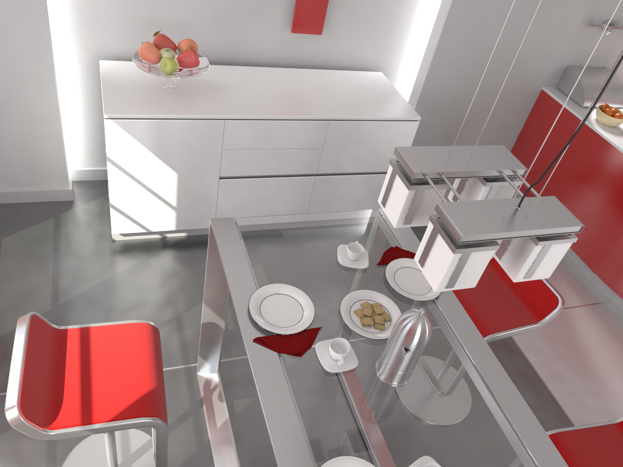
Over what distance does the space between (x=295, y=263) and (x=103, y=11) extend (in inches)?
78.9

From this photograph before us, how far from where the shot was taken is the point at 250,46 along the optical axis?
132 inches

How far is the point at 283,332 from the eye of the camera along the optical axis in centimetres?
166

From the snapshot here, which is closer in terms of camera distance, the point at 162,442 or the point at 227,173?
the point at 162,442

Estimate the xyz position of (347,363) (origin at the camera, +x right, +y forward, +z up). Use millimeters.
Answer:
(109, 1621, -392)

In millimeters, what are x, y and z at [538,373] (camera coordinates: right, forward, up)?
(1297, 3078, -797)

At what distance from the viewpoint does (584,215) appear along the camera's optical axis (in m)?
3.78

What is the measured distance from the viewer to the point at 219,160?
9.95 ft

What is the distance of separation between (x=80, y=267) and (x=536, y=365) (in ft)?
8.75

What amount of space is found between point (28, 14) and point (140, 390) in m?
2.03

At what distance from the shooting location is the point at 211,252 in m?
2.12

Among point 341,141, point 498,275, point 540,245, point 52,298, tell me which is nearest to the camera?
point 540,245

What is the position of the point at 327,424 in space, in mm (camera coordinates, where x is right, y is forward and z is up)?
(44, 1469, -519)

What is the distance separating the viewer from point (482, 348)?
70.2 inches

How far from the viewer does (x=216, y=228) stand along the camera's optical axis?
78.1 inches

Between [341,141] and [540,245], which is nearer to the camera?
[540,245]

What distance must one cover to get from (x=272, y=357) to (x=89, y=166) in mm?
2522

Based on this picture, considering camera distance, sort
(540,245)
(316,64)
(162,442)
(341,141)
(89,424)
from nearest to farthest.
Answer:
(540,245) < (89,424) < (162,442) < (341,141) < (316,64)

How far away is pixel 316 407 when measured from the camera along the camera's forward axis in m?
1.50

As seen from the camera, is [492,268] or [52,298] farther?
[52,298]

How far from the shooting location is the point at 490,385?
1.67m

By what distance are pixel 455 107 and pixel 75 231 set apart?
2.72m

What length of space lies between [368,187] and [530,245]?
2442 mm
